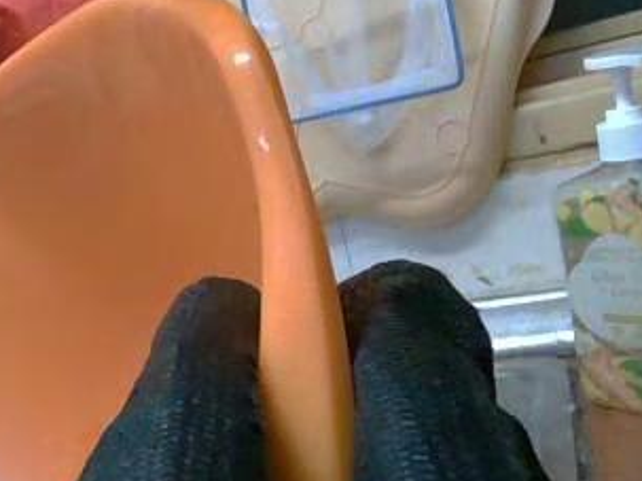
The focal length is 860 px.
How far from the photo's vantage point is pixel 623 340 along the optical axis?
17.61 inches

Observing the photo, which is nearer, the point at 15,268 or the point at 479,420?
the point at 479,420

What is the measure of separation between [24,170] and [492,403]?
0.489ft

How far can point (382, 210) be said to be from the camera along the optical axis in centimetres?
57.9

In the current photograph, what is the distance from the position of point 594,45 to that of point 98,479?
573mm

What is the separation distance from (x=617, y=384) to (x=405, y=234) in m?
0.18

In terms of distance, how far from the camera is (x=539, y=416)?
0.47 metres

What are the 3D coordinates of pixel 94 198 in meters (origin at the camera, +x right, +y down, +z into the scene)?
(-0.049, -0.009, 0.179)

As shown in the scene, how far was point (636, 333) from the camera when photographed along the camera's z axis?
44.2cm

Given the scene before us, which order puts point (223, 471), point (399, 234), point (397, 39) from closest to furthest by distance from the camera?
point (223, 471)
point (397, 39)
point (399, 234)

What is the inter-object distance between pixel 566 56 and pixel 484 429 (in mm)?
553

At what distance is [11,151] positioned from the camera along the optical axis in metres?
0.19

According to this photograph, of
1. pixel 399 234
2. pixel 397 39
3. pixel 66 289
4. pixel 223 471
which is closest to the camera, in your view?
pixel 223 471

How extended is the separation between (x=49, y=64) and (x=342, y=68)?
1.250 ft

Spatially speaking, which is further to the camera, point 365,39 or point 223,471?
point 365,39

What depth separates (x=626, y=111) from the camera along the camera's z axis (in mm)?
438

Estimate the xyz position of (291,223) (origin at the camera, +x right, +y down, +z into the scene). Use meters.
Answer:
(-0.003, -0.002, 0.085)

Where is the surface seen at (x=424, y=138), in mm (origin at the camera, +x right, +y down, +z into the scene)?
(65, -65, 558)

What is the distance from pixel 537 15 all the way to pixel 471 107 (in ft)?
0.23

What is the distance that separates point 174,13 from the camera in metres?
0.12

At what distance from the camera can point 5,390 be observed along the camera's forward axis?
213 mm

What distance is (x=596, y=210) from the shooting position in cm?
44.0

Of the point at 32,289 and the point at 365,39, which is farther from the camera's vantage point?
the point at 365,39
